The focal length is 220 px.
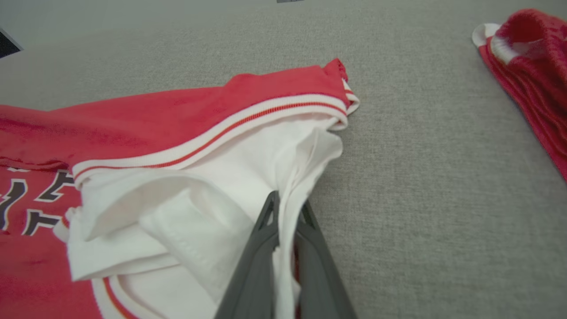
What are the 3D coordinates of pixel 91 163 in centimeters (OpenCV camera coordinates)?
(-11.3, -0.8, 12.7)

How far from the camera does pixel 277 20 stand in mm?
231

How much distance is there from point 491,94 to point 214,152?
174 millimetres

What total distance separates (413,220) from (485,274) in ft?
0.108

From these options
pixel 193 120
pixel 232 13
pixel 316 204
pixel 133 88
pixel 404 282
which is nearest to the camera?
pixel 404 282

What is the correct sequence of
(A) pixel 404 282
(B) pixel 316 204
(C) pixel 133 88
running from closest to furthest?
1. (A) pixel 404 282
2. (B) pixel 316 204
3. (C) pixel 133 88

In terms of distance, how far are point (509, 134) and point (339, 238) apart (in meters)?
0.113

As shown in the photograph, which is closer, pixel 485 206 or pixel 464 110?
pixel 485 206

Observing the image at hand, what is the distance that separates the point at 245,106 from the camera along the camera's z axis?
4.82 inches

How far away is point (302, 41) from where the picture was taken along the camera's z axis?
19.3 cm

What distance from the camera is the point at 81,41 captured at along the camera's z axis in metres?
0.304

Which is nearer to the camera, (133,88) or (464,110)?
(464,110)

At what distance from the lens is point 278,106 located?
0.379 feet

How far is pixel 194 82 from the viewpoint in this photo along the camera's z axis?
17.7 cm

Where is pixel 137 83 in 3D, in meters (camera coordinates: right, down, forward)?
(-0.128, -0.084, 0.191)

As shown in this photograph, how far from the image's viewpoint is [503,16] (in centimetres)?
18.4

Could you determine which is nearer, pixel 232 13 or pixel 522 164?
pixel 522 164

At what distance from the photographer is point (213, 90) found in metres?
0.153

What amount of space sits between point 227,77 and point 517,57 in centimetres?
19.4

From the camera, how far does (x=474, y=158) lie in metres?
0.110

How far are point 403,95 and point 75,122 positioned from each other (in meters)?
0.222

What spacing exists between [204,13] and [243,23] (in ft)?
0.275

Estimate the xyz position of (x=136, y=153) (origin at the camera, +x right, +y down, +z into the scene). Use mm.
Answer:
(-89, -14, 133)
